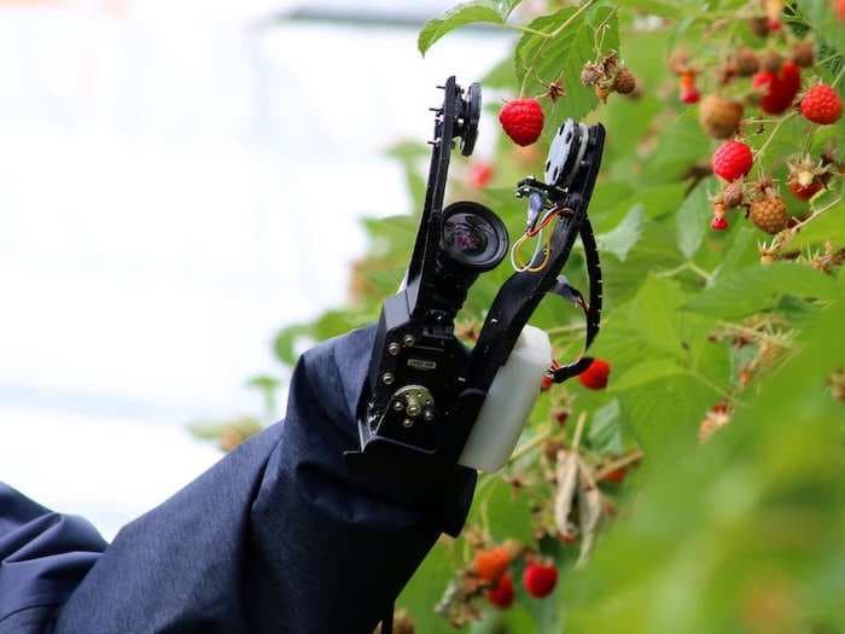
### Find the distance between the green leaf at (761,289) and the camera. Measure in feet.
It's roughly 4.1ft from the lens.

